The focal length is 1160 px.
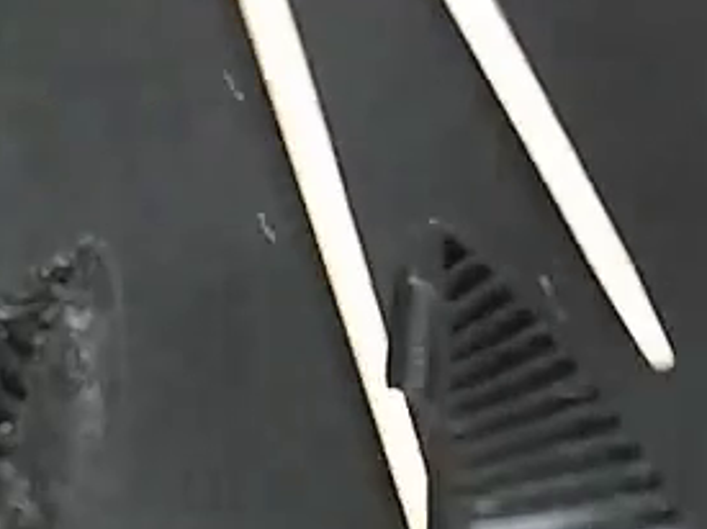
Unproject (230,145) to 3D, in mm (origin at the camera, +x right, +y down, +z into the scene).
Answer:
(-19, -19, 181)

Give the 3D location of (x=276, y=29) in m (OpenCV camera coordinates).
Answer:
(-0.012, -0.036, 0.176)

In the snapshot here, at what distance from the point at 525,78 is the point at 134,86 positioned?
0.063 meters

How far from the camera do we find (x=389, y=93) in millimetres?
185

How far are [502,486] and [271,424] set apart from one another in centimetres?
10.9

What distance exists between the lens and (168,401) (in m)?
0.197

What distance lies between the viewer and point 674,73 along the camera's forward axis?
19.7 centimetres

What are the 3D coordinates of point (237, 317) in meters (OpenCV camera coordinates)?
(-0.019, 0.009, 0.194)

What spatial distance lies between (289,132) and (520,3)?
0.042m

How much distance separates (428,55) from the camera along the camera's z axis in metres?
0.184

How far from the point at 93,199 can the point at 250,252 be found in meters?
0.027

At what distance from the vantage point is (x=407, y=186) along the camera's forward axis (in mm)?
192

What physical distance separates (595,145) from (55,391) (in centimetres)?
11.7

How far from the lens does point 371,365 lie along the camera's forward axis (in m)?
0.205

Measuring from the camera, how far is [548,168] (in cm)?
19.8

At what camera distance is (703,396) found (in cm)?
22.6

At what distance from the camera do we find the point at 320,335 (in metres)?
0.200
